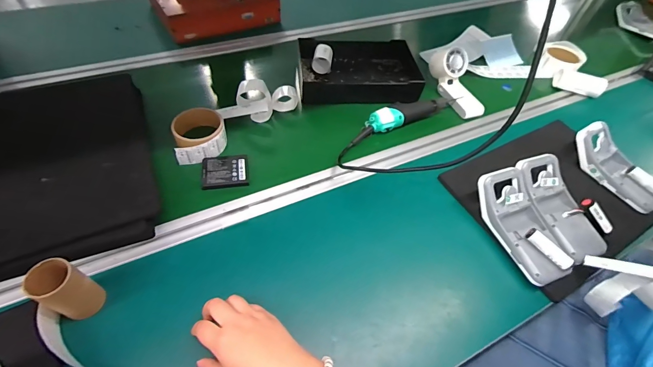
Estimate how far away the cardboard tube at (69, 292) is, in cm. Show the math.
Opposite edges: (31, 268), (97, 312)
Real size ≈ 9.1 cm
Size in the image = √((97 − 31)² + (312 − 268)²) = 79 px
Focal length ≈ 320 px
Distance from the camera = focal length × real size ÷ size in the image = 320 × 9.1 ÷ 79 = 36.9 cm
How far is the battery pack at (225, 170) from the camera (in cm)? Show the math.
Opposite edges: (201, 172), (247, 172)
Real size ≈ 7.6 cm
Size in the image = 247 − 201 = 46 px
Distance from the camera = focal length × real size ÷ size in the image = 320 × 7.6 ÷ 46 = 52.9 cm
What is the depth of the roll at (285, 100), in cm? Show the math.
Opposite edges: (271, 98), (298, 98)
Real size ≈ 5.5 cm
Size in the image = 298 − 271 = 27 px
Distance from the camera = focal length × real size ÷ size in the image = 320 × 5.5 ÷ 27 = 65.2 cm
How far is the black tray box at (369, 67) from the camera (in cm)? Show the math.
Opposite edges: (298, 72), (421, 72)
Real size ≈ 27.5 cm
Size in the image = 421 − 298 = 123 px
Distance from the camera = focal length × real size ÷ size in the image = 320 × 27.5 ÷ 123 = 71.5 cm
